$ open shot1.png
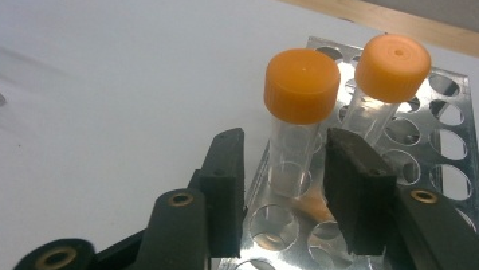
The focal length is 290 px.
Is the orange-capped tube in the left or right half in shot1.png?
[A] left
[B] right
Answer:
[B] right
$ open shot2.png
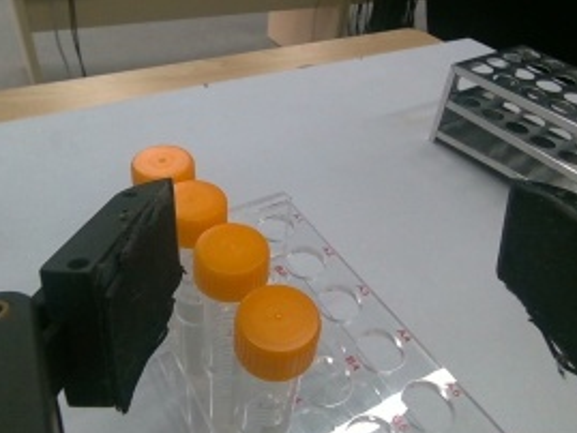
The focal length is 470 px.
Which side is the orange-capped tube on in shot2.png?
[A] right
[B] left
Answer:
[B] left
